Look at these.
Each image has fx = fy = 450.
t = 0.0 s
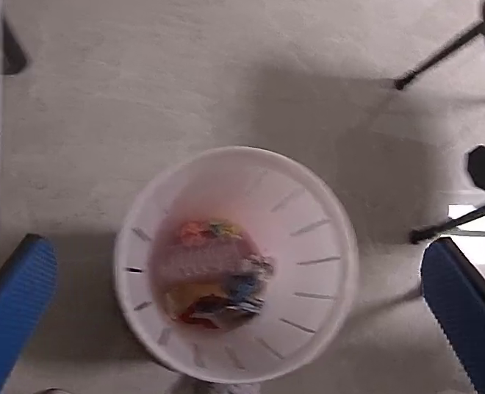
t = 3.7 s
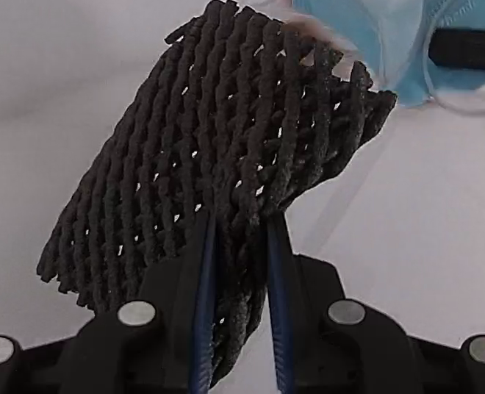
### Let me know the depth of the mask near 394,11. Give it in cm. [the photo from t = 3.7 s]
18.4 cm.

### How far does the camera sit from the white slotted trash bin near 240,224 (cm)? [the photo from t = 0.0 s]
69.9 cm.

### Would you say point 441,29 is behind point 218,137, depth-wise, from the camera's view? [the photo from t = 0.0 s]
Yes.

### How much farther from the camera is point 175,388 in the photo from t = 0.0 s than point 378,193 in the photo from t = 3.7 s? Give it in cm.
59.6 cm.

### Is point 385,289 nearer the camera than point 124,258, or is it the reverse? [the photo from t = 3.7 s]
Point 124,258.

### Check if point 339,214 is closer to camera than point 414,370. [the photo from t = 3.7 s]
No.

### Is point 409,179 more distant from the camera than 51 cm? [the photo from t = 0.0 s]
Yes.

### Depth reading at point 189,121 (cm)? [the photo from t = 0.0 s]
103.7 cm.

